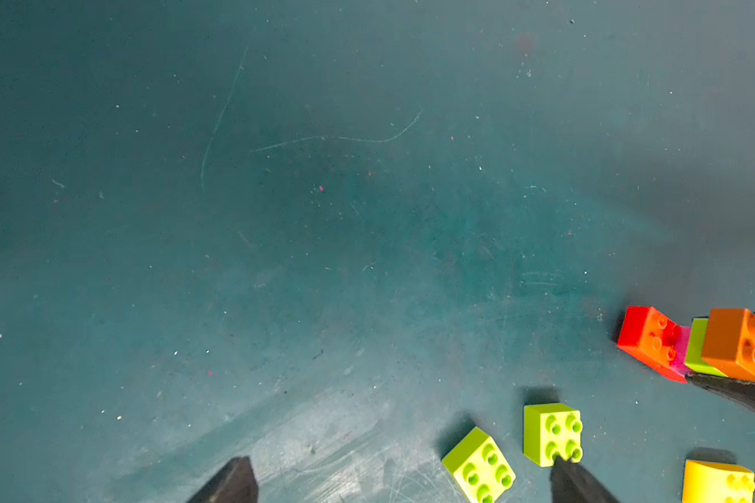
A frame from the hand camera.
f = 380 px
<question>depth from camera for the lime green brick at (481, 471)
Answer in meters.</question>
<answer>0.23 m</answer>
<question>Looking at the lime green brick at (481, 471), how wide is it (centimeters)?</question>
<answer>3 cm</answer>
